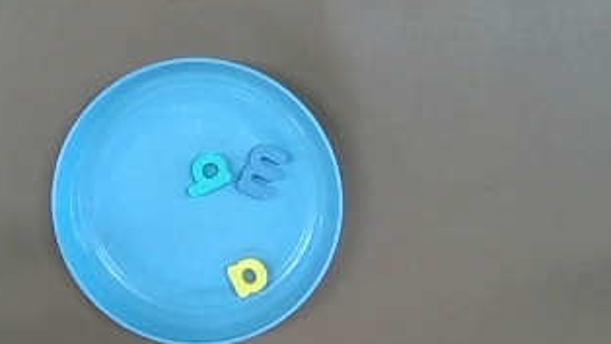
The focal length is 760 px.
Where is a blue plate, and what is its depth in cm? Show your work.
Pixel: (150, 249)
Edge pixels: (53, 202), (341, 202)
Span in pixels = 341 - 53 = 288 px
Actual span ~ 19.7 cm
Depth = focal length * actual span / span in pixels = 760 * 19.7 / 288 = 52.0 cm
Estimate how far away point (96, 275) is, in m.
0.527
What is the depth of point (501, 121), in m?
0.528
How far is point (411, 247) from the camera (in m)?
0.536
